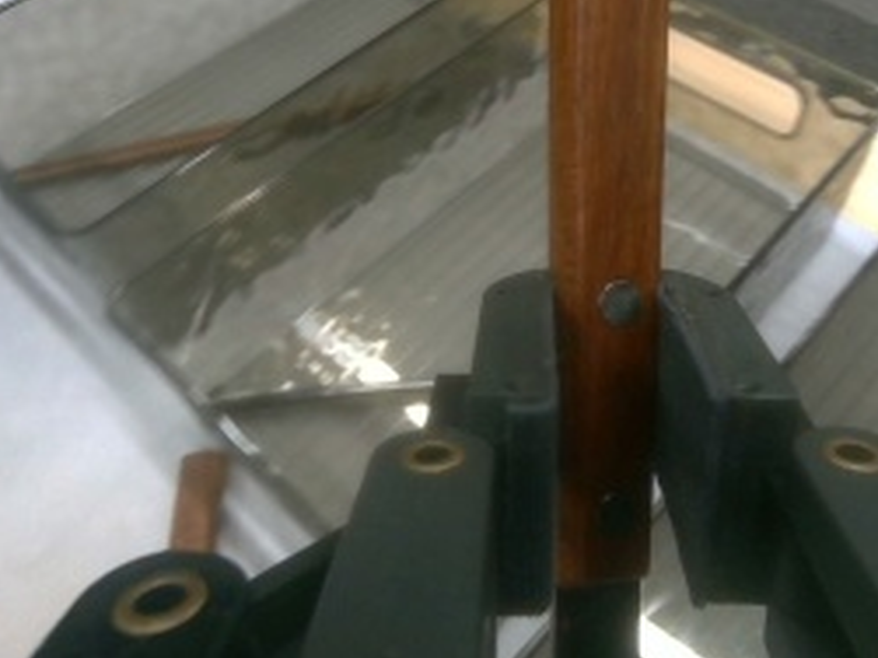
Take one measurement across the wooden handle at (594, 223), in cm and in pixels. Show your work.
Actual size ≈ 1.2 cm
Opposite edges: (555, 222), (659, 225)
Size in the image = √((659 - 555)² + (225 - 222)²) = 104 px
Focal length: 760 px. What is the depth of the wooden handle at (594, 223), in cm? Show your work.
Depth = focal length · actual size / size in the image = 760 · 1.2 / 104 = 8.8 cm
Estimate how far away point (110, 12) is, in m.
0.378
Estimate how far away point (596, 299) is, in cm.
8.7
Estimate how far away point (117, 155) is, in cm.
38.4
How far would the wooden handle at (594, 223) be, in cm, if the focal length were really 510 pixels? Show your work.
Depth = focal length · actual size / size in the image = 510 · 1.2 / 104 = 5.9 cm
